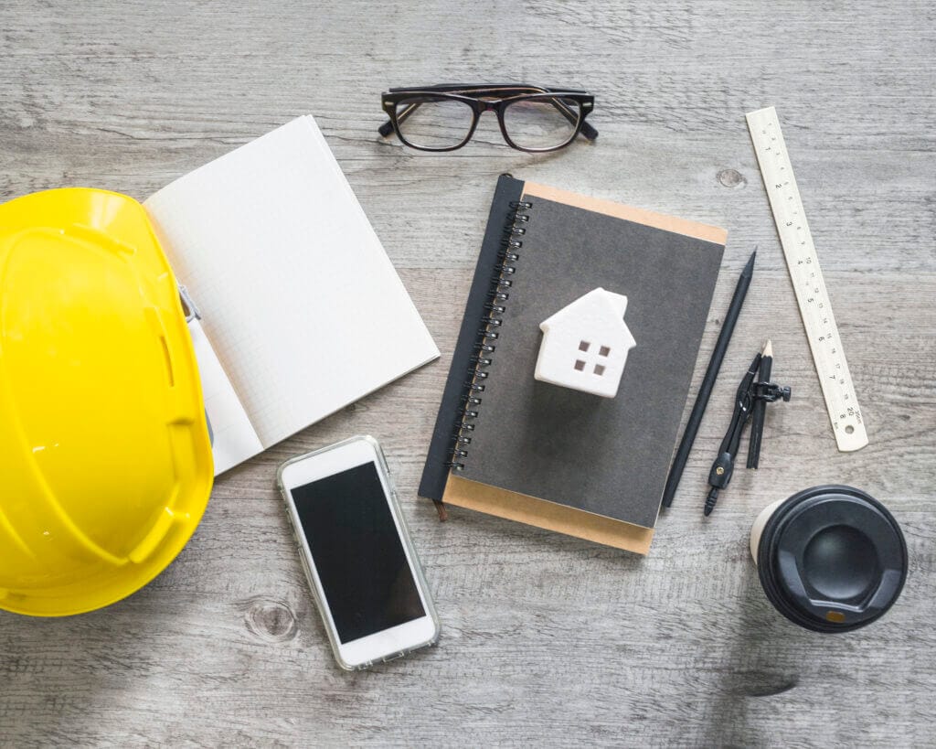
Query: Estimate depth: the phone case seen at column 403, row 540.
Result: Approximately 58.0 cm.
Query: How far is the wooden ruler seen at column 806, row 278 from the black spiral notebook seen at column 554, row 422?
Result: Approximately 17.9 cm.
Query: Camera-to-black pencil seen at column 707, row 384 range?
Result: Approximately 57.6 cm.
